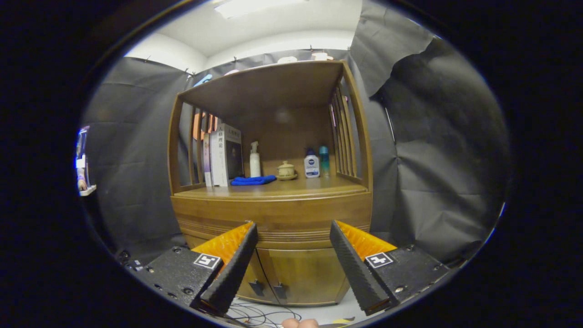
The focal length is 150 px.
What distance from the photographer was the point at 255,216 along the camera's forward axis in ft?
0.957

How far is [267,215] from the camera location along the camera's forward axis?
290mm

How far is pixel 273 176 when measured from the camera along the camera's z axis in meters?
0.625

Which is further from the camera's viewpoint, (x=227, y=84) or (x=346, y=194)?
(x=227, y=84)

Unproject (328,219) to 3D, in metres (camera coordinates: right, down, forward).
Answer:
(0.069, 0.128, 0.282)

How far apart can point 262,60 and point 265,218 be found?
1496 mm

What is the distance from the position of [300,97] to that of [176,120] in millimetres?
478

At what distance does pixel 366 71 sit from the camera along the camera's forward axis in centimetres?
74.6

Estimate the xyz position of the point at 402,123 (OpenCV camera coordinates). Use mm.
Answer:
(673, -303, 698)

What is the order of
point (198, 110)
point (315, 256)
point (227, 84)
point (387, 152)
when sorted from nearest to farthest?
point (315, 256)
point (227, 84)
point (198, 110)
point (387, 152)

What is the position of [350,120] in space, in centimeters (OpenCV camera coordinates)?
(15.5, -14.8, 38.0)

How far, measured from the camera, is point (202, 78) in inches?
40.76

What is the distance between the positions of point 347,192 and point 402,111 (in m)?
0.814

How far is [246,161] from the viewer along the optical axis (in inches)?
26.24

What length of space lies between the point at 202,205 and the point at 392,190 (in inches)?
39.62

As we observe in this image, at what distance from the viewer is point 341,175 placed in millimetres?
523

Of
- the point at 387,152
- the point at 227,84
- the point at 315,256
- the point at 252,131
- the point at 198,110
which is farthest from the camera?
the point at 387,152

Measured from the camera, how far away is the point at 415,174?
64.3 cm

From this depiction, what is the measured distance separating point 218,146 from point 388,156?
3.098 feet

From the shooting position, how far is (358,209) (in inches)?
10.93

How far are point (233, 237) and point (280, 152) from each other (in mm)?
564

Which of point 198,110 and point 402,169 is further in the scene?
point 402,169
